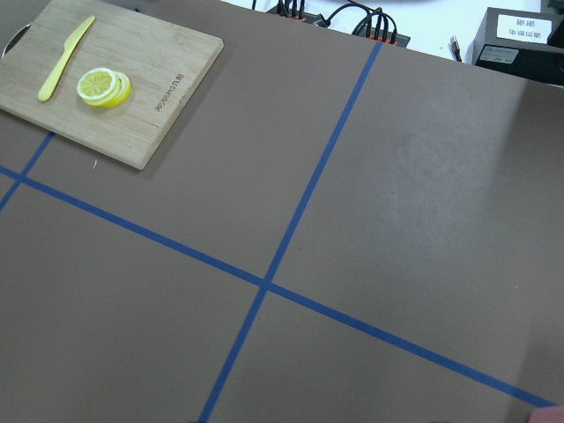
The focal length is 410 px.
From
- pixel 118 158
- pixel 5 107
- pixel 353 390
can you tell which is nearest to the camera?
pixel 353 390

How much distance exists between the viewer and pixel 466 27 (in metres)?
0.728

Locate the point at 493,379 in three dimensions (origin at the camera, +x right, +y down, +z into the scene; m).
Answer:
(0.220, 0.178, 0.426)

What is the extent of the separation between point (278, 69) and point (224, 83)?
3.33 inches

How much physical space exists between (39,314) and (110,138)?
0.248 m

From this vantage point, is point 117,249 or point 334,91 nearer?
point 117,249

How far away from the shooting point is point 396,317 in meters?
0.459

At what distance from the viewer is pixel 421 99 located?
0.566 metres

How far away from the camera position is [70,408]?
45.8 cm

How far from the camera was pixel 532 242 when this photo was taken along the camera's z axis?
47.6cm

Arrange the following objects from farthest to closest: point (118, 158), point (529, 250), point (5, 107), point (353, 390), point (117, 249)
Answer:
point (5, 107) > point (118, 158) > point (117, 249) > point (529, 250) > point (353, 390)

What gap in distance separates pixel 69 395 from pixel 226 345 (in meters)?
0.187

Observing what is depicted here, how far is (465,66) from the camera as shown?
57.9 centimetres

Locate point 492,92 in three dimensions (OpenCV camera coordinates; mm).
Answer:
(287, -161, 558)

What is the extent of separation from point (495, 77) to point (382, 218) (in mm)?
268

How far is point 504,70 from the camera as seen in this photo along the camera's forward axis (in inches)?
25.99

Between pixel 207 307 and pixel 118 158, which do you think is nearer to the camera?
pixel 207 307

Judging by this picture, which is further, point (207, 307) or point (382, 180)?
point (382, 180)

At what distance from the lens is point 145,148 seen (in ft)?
1.847

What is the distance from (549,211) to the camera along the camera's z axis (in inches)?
19.20

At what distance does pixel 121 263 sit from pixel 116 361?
0.386 ft

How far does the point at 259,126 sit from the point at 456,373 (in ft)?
1.284

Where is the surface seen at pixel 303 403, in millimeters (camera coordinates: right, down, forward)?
(22, 207, 436)
